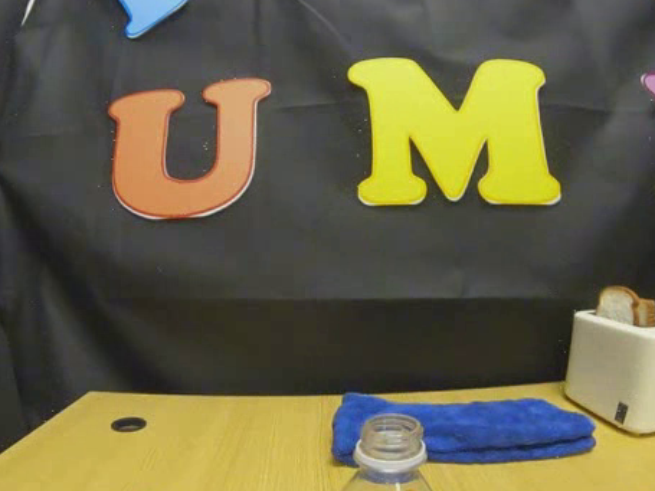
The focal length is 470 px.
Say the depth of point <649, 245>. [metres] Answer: 0.690 m.
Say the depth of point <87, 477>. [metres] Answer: 0.362 m.
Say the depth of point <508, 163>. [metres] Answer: 0.694 m.
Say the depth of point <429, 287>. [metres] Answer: 0.682 m.
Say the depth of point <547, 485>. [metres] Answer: 0.356 m.
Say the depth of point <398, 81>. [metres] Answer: 0.713 m.
